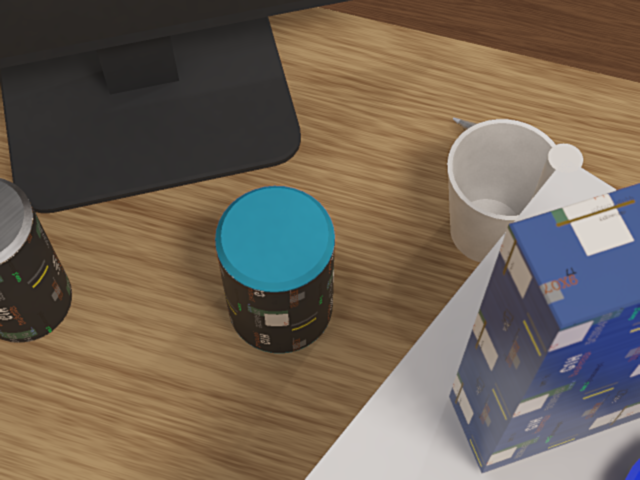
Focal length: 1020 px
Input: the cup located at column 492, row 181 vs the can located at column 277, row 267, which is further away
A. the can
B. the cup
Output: B
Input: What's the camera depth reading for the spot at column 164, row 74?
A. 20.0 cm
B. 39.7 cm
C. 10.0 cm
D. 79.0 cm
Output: D
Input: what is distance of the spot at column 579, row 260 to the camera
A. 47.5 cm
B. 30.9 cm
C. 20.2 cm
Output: B
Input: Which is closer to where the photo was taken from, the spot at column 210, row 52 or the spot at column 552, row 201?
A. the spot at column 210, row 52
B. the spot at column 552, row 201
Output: B
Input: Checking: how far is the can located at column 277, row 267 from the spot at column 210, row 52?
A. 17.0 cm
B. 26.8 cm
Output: B
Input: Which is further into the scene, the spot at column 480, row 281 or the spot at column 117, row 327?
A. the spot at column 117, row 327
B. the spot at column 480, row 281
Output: A
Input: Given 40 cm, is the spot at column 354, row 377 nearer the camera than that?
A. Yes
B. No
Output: B
